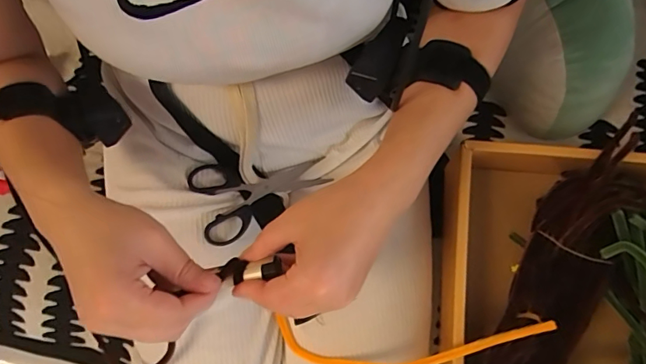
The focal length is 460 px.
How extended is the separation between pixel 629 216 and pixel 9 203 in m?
0.623

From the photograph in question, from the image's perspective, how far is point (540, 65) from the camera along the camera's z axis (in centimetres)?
47.8

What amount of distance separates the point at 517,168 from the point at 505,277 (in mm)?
119

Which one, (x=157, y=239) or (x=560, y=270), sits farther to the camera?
(x=560, y=270)

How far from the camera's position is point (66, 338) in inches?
20.48

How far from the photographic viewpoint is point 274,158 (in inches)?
18.41

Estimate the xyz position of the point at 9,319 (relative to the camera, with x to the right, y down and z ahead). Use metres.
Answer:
(-0.348, 0.152, 0.509)

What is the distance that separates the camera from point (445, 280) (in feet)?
1.580

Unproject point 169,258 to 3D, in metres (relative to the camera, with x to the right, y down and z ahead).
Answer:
(-0.100, 0.050, 0.299)

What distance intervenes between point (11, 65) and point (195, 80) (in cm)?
16.2

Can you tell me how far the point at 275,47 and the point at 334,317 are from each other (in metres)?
0.248

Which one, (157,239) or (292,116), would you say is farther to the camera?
(292,116)

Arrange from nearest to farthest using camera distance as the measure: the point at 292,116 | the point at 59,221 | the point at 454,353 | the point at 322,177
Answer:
1. the point at 59,221
2. the point at 454,353
3. the point at 292,116
4. the point at 322,177

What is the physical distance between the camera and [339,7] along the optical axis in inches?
12.01

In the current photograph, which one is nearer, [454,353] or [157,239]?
[157,239]

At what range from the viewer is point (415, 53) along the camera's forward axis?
1.164ft

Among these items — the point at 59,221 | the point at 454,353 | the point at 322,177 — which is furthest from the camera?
the point at 322,177

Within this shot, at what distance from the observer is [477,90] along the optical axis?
1.148ft

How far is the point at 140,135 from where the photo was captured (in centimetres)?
46.6

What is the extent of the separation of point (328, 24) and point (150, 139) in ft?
0.806

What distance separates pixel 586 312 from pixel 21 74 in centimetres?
51.9

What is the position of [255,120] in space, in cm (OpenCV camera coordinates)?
(-6.1, -5.6, 41.5)

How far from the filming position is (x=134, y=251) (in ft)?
0.936
